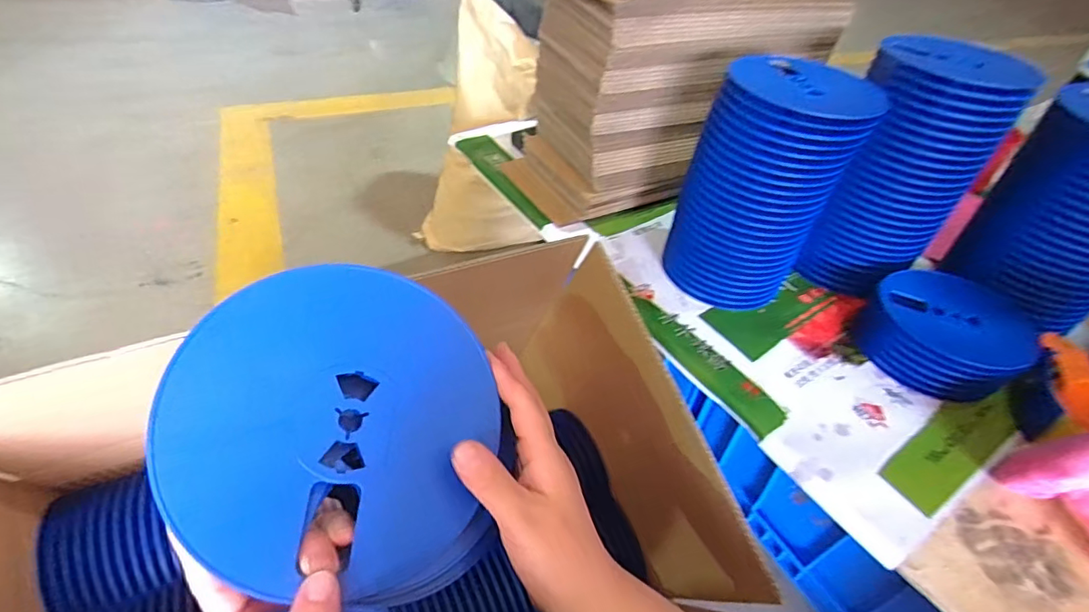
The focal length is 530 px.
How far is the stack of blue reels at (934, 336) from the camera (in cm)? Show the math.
Edges: (851, 336), (1039, 336)
True size ≈ 24.3 cm
Size in pixels = 1039 − 851 = 188 px
Distance from the camera = focal length × true size / size in pixels = 530 × 24.3 / 188 = 68.5 cm
